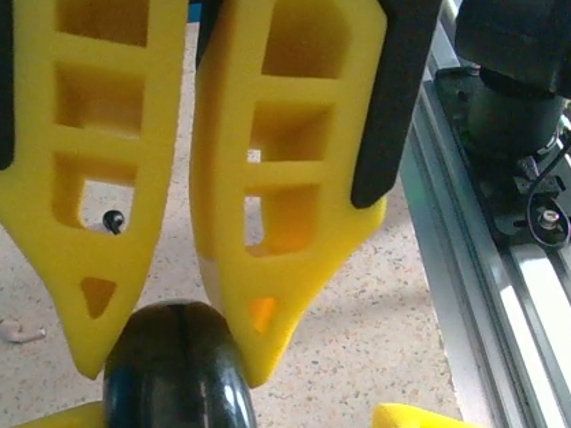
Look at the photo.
Q: I wonder if the spot at (177, 55) is further away from the camera than the spot at (504, 326).
[1] Yes
[2] No
A: 2
Q: the depth at the spot at (296, 253)?
[1] 16.5 cm
[2] 7.7 cm
A: 2
Q: Check whether the distance from the camera to the spot at (40, 226) exceeds 12 cm.
[1] No
[2] Yes
A: 1
Q: Would you say the spot at (163, 387) or the spot at (14, 393) is farther from the camera?
[1] the spot at (163, 387)
[2] the spot at (14, 393)
A: 2
Q: please estimate depth for the spot at (212, 111)
[1] 7.4 cm
[2] 12.3 cm
A: 1
